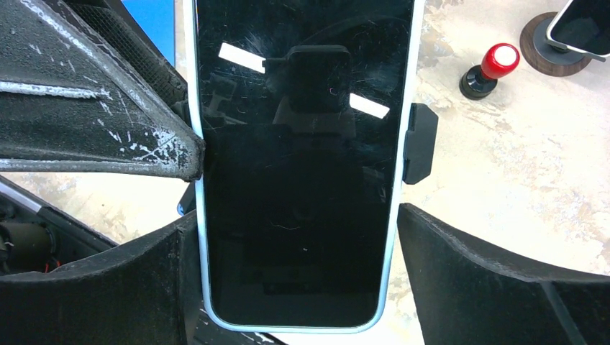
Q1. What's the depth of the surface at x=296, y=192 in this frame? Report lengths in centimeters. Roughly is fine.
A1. 11 cm.

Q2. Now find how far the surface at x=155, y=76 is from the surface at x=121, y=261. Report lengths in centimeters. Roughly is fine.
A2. 7 cm.

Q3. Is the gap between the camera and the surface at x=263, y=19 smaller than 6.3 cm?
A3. No.

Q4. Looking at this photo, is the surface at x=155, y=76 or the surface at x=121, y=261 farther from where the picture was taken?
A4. The surface at x=155, y=76.

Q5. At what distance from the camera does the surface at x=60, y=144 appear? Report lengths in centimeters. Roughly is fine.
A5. 9 cm.

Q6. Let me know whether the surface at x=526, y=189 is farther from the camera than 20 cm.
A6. Yes.

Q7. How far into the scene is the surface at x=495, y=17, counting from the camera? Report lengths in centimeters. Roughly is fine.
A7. 43 cm.

